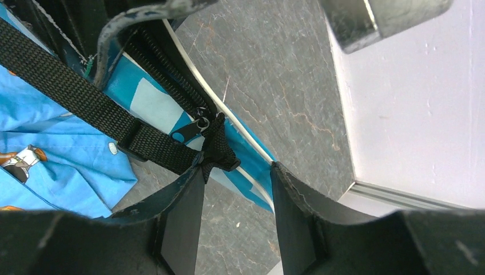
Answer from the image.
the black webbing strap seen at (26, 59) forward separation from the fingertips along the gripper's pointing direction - 1.5 cm
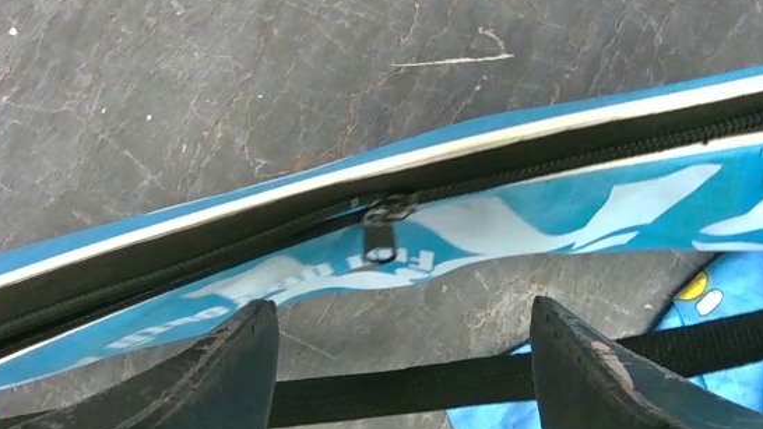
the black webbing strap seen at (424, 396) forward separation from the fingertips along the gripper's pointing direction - 5.2 cm
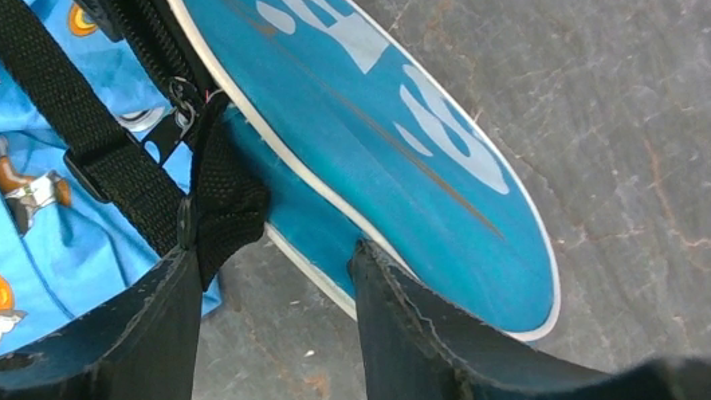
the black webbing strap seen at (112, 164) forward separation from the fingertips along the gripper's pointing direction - 2.7 cm
